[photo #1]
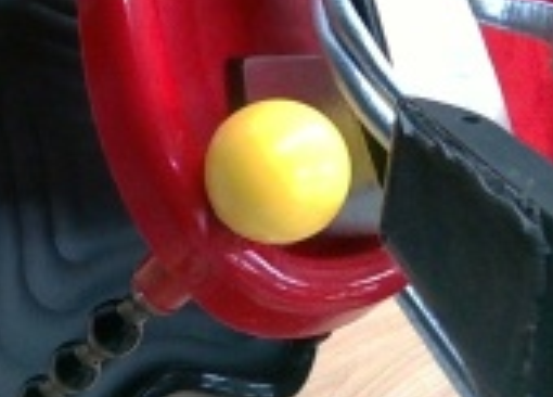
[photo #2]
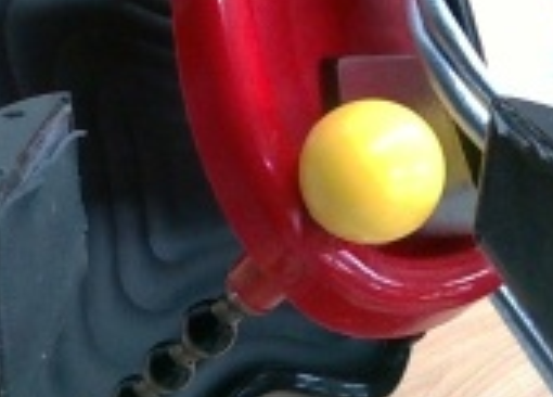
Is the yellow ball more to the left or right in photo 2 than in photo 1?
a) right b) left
a) right
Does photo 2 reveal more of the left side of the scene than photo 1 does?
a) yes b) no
a) yes
